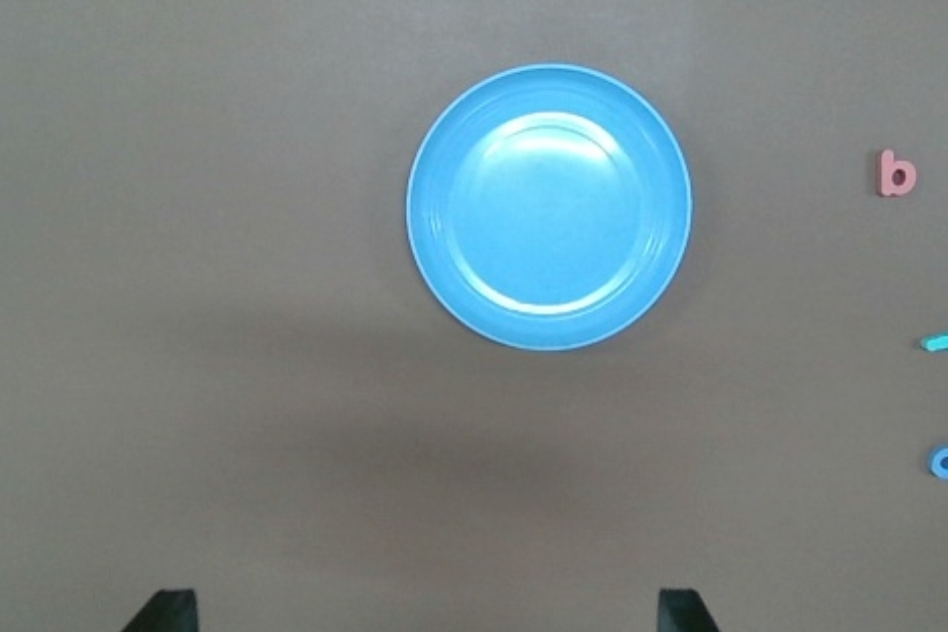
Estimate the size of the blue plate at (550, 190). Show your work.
Real size ≈ 19.6 cm
Opposite edges: (549, 65), (549, 349)
Size in pixels = 349 - 65 = 284 px
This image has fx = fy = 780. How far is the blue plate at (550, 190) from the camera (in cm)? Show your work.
Depth = focal length · real size / size in pixels = 780 · 19.6 / 284 = 53.8 cm
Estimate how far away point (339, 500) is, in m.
0.596
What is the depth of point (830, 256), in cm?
57.1
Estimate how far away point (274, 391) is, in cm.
58.2
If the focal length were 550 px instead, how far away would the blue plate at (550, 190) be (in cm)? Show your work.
Depth = focal length · real size / size in pixels = 550 · 19.6 / 284 = 38.0 cm
